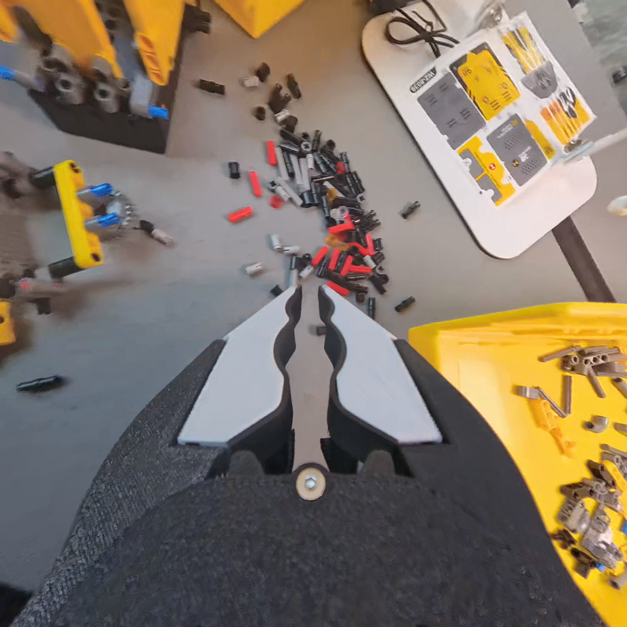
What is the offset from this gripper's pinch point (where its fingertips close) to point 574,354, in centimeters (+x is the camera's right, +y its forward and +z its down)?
(22.2, 7.0, 4.9)

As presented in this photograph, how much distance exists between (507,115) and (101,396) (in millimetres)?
361

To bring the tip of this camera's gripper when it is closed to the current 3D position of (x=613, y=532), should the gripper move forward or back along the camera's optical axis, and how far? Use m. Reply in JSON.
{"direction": "forward", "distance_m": 0.058}

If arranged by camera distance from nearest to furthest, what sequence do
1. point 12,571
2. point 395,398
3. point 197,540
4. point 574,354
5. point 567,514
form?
point 197,540 < point 395,398 < point 12,571 < point 567,514 < point 574,354

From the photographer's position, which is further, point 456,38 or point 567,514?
point 456,38

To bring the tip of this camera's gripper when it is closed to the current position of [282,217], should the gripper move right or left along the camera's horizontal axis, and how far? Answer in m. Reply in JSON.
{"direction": "left", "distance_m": 0.021}

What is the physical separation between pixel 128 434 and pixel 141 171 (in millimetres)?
165

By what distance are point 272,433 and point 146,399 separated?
0.118m

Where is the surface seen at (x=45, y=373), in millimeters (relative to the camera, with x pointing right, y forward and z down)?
(-143, 140, 32)

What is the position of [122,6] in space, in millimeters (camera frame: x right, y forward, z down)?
(-108, 148, -172)

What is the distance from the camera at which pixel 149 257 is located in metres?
0.159

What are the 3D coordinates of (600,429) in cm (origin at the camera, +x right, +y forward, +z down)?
(22.9, 21.0, 9.3)

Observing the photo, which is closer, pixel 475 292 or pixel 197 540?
pixel 197 540

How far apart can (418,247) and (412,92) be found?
0.127m

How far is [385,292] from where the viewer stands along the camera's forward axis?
7.61 inches

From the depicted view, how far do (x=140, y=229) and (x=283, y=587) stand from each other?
18.0cm

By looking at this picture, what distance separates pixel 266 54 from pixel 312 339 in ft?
0.686

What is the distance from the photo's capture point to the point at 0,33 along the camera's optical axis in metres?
0.120

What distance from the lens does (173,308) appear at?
0.159 meters

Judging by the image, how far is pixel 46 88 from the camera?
13.2 centimetres

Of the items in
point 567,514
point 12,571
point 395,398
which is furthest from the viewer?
point 567,514

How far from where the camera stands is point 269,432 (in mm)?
69

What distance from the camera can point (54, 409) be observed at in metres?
0.139

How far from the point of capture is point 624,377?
23.3 cm

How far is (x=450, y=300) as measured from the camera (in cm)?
20.6

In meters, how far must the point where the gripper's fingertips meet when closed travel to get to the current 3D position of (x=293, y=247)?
0.039
